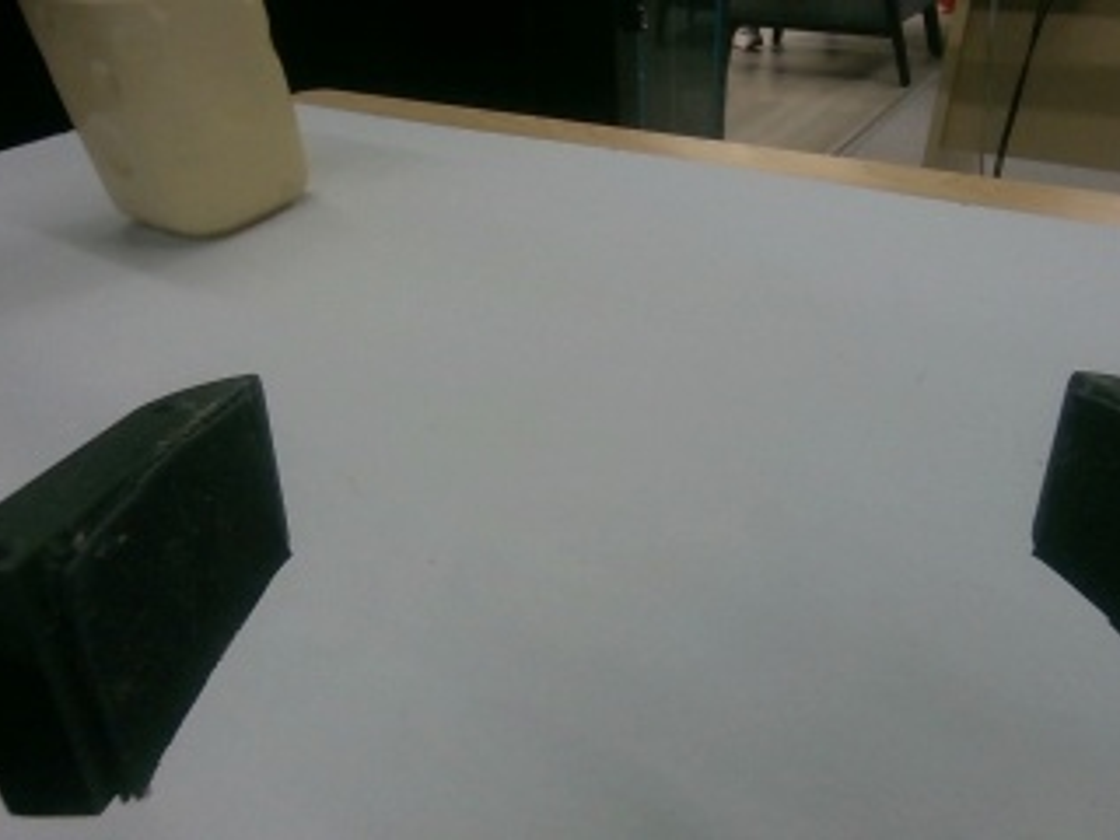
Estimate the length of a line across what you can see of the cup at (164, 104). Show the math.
True size ≈ 10.2 cm
Endpoints: (78, 130), (282, 70)
Size in pixels = √((282 - 78)² + (130 - 70)²) = 213 px
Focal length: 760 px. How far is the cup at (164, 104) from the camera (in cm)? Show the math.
Distance from the camera = focal length × true size / size in pixels = 760 × 10.2 / 213 = 36.4 cm
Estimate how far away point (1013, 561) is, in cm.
19.2
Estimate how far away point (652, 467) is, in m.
0.230
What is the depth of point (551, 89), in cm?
152.6
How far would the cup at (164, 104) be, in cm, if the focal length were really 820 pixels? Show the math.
Distance from the camera = focal length × true size / size in pixels = 820 × 10.2 / 213 = 39.3 cm
